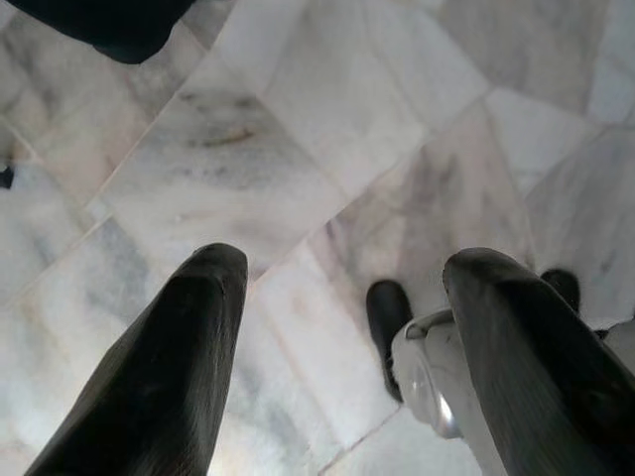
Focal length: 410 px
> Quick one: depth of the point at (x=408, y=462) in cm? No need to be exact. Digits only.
65
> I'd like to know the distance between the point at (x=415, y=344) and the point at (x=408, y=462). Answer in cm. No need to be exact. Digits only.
42
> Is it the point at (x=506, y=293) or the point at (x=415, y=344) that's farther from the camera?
point at (x=415, y=344)
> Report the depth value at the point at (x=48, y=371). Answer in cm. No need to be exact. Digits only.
68
